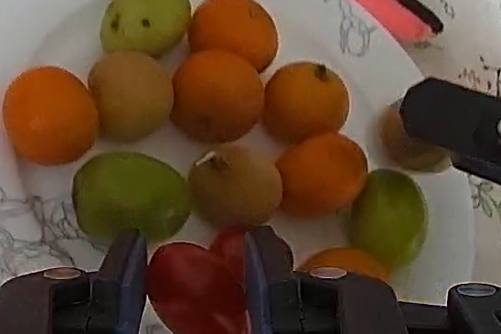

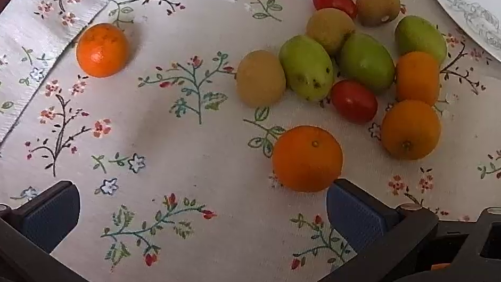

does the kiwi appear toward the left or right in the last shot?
Right

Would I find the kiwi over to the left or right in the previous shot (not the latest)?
Left

